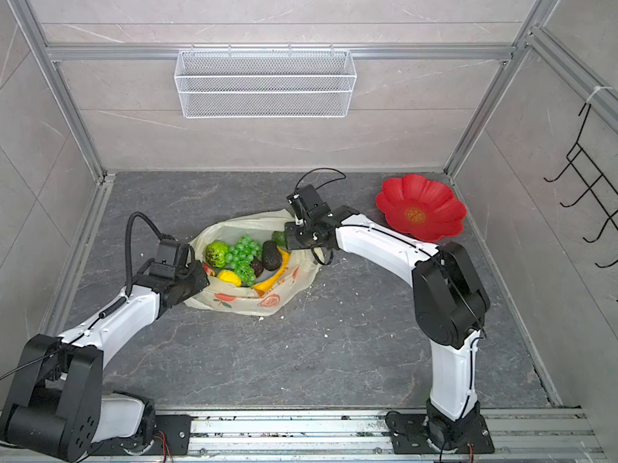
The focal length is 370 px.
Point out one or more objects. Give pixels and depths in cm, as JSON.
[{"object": "aluminium base rail", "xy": [178, 449], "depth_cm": 72.9}, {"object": "white wire mesh basket", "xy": [203, 90], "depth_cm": 95.5}]
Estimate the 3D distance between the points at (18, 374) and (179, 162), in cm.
87.3
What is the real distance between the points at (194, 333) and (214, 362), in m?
0.09
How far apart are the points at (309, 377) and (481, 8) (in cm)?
95.4
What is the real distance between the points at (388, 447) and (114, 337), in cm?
59.9
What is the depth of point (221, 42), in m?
0.93
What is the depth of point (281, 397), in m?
0.80
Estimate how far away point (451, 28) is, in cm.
91.1
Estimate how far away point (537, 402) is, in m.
0.80
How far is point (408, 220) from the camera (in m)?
1.11
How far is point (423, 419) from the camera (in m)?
0.77
